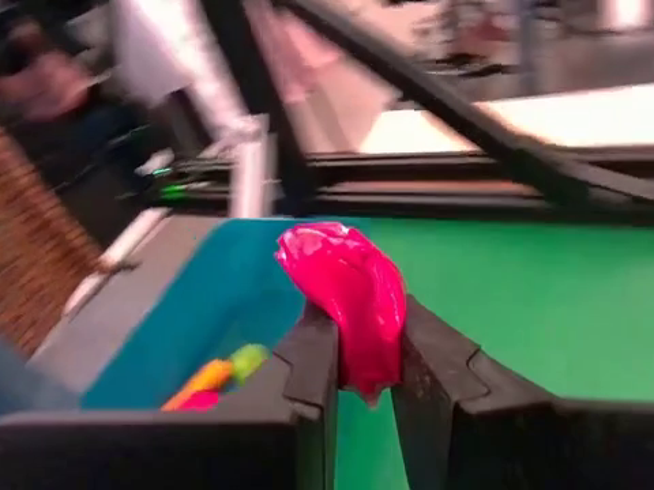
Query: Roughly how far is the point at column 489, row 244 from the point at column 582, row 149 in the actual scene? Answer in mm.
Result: 101 millimetres
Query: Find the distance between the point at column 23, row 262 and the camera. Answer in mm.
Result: 1666 millimetres
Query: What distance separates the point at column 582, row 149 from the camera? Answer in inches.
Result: 13.3 inches
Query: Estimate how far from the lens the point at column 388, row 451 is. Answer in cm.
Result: 23.7 centimetres
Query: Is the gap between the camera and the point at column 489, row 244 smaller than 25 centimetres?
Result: no
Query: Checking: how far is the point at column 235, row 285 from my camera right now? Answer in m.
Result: 0.338 metres
